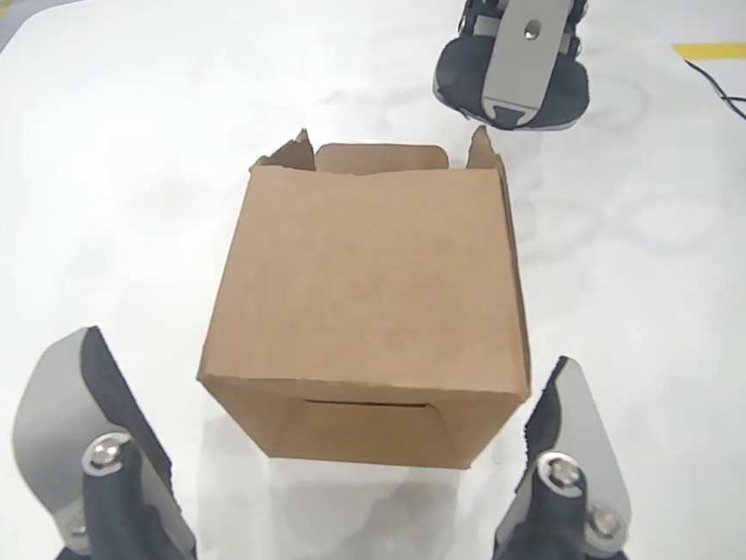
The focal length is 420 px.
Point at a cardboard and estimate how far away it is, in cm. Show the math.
Position in the image: (367, 331)
Opposite edges: (216, 303), (521, 297)
Size in the image = sqrt((521 - 216)^2 + (303 - 297)^2) = 305 px
Physical size: about 8.0 cm
Distance = focal length * physical size / size in the image = 420 * 8.0 / 305 = 11.0 cm
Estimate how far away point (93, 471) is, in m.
0.07
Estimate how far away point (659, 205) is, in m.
0.23
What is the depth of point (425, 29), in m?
0.33
